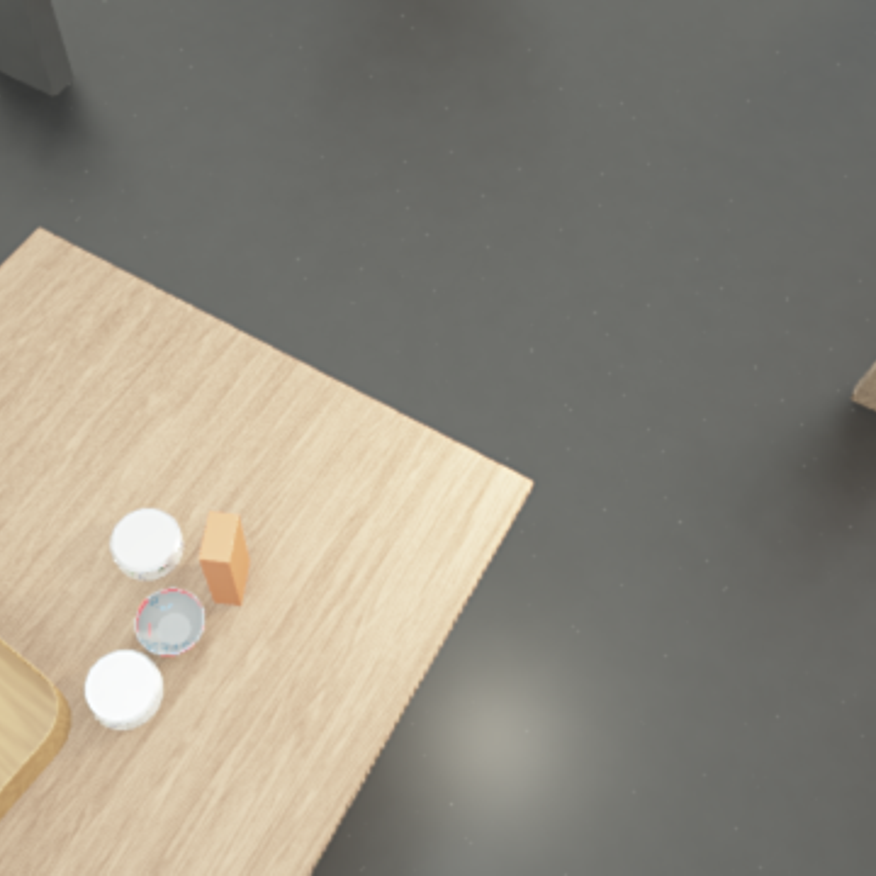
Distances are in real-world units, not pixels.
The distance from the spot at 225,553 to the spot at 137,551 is 6.5 in.
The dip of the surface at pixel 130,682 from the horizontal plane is 0 deg.
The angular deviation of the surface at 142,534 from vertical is 90 deg.
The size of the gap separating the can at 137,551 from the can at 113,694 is 3.7 in.
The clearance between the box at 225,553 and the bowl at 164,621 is 0.6 in.
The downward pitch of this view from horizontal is 60 deg.
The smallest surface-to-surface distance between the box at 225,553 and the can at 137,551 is 2.0 in.
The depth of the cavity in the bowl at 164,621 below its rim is 1.2 in.
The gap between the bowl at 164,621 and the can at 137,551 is 1.1 in.
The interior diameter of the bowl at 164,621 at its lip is 3.1 in.
